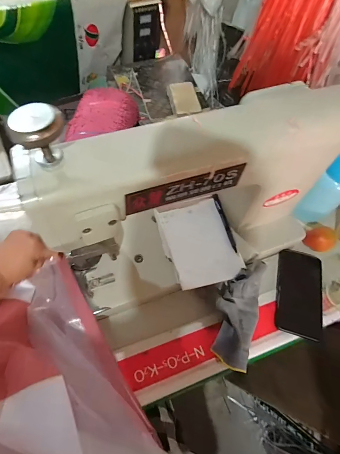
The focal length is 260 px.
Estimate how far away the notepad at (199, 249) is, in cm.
51.2
